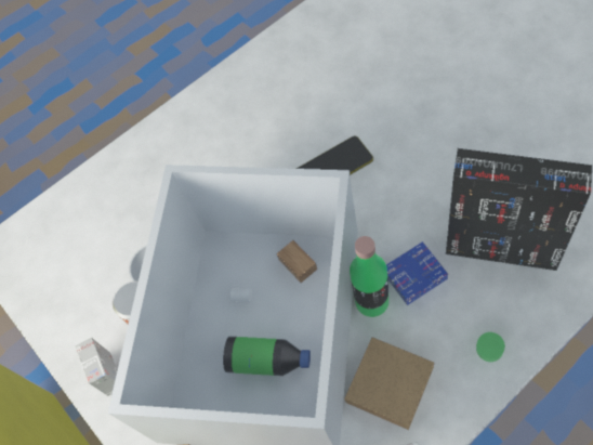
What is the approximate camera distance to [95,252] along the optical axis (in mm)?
1403

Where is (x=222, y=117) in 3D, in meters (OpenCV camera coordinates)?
(-0.151, -0.215, 1.508)

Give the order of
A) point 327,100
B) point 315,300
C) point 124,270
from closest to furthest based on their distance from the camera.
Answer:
point 315,300 → point 124,270 → point 327,100

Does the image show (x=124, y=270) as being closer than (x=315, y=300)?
No

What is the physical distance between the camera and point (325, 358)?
1020 mm

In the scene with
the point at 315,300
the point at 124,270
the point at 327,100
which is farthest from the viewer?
the point at 327,100

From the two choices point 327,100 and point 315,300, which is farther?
point 327,100

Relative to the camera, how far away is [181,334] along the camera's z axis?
1.278 meters

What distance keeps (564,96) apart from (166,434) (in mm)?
971

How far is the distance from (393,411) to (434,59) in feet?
2.431

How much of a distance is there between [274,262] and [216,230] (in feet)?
0.423

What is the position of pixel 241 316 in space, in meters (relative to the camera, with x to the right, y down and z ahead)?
(-0.096, 0.166, 1.300)

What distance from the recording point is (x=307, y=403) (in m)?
1.214

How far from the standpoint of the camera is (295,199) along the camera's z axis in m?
1.234

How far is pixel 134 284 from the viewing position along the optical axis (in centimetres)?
122.5

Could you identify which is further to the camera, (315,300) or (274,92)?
(274,92)

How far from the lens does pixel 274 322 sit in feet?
4.221

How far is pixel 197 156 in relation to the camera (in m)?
1.472

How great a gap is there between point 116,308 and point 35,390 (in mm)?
823

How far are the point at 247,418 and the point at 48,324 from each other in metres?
0.523

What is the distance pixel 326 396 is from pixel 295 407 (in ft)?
0.761

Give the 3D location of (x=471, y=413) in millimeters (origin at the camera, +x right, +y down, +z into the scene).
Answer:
(283, 308, 1170)

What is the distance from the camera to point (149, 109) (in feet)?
8.007
